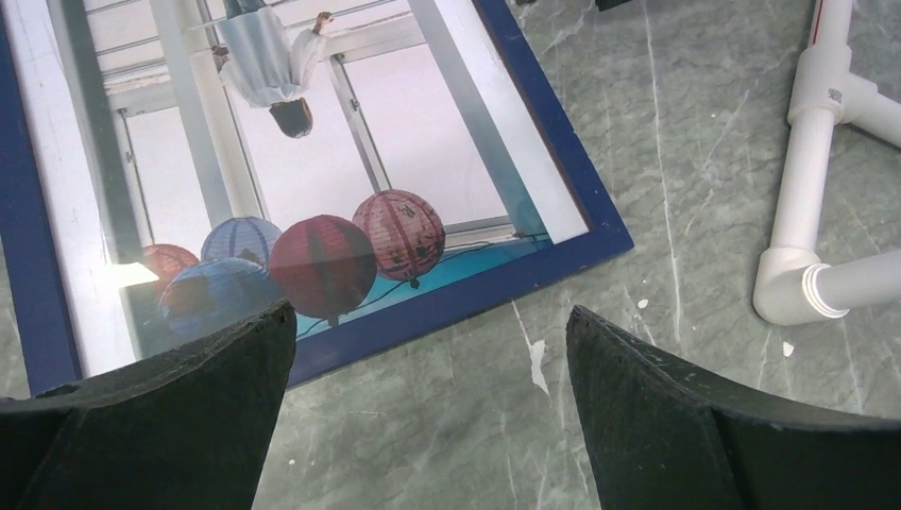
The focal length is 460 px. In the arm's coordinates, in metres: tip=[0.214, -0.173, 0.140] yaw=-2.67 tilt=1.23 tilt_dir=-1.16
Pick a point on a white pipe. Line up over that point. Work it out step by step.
White pipe: pixel (859, 284)
Where the gripper would land: (400, 359)
Gap right in the image ≈ 0.239 m
Gap up in the image ≈ 0.037 m
Image right, in the arm's axes = (cos(yaw), sin(yaw)) = (cos(-2.67), sin(-2.67)) = (-0.891, -0.454)
Image up, in the arm's axes = (-sin(yaw), cos(yaw)) = (0.454, -0.891)
Move = gap right × image right + gap up × image up = 0.239 × (-0.891, -0.454) + 0.037 × (0.454, -0.891) = (-0.196, -0.141) m
Target = tip + move = (0.214, -0.173) + (-0.196, -0.141) = (0.018, -0.314) m
Distance to move = √((-0.196)² + (-0.141)²) = 0.241 m
Lined up before moving (within 0.02 m)? 0.241 ≥ 0.02, so no
